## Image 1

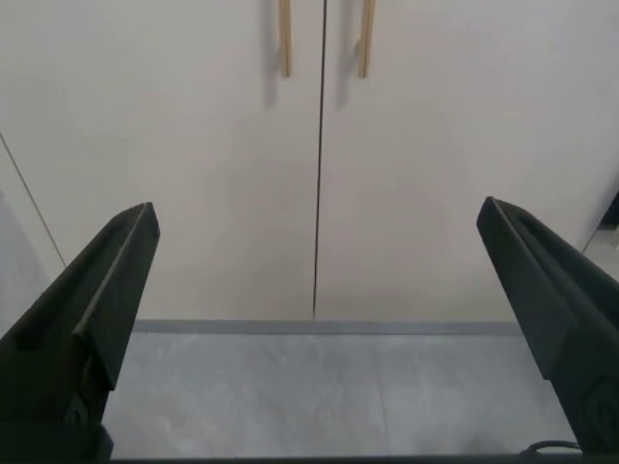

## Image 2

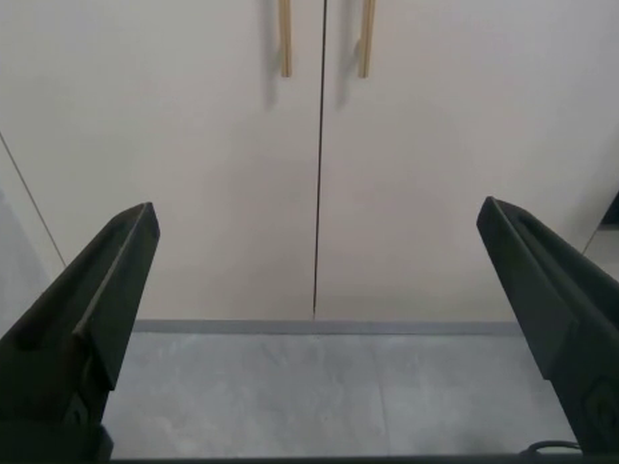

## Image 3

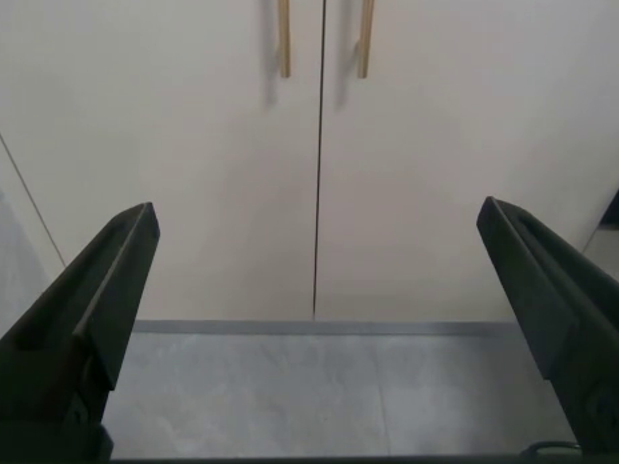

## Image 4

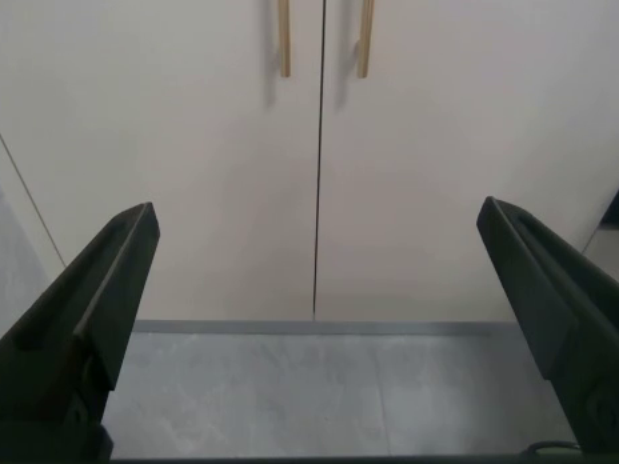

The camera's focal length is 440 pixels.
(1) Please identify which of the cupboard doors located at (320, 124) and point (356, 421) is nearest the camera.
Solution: The cupboard doors located at (320, 124).
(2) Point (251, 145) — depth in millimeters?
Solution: 509 mm.
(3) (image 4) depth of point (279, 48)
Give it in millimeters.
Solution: 434 mm.
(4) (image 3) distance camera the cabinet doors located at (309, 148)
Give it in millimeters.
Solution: 515 mm.
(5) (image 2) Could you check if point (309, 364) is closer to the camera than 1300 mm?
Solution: Yes.
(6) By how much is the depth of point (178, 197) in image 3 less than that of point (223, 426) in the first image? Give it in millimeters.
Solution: 156 mm.
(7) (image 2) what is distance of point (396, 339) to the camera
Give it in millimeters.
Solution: 842 mm.
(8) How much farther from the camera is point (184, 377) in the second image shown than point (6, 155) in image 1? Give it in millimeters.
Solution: 264 mm.
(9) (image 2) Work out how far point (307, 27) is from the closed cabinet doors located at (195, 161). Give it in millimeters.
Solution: 204 mm.
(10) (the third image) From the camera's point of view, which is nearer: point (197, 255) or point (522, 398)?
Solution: Point (197, 255).
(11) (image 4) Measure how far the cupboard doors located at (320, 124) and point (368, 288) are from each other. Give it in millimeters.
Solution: 300 mm.
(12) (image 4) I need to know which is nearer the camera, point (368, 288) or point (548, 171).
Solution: Point (548, 171).
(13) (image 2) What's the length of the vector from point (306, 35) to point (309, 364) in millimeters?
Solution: 573 mm.
